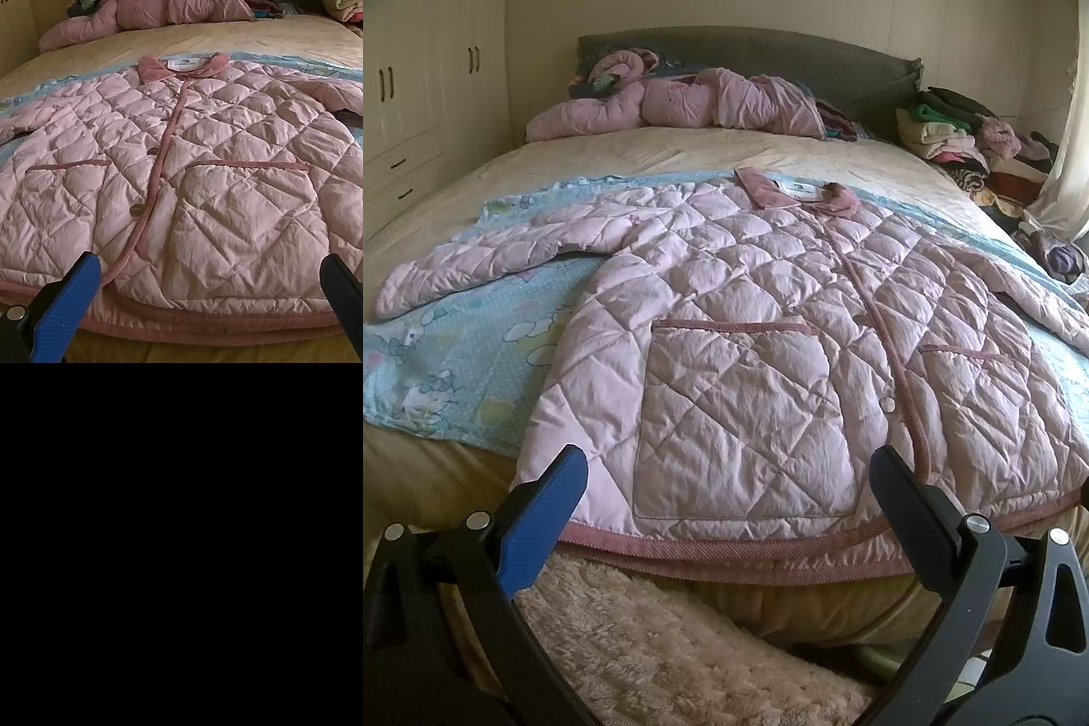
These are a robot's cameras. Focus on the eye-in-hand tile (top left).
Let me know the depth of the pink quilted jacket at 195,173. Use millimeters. About 301 millimeters
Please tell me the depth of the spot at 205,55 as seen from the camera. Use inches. About 28.2 inches
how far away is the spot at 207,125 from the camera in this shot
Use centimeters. About 38.6 centimeters
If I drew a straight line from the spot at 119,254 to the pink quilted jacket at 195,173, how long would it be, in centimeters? About 12.0 centimeters
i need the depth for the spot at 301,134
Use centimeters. About 34.0 centimeters
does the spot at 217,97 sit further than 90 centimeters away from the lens No
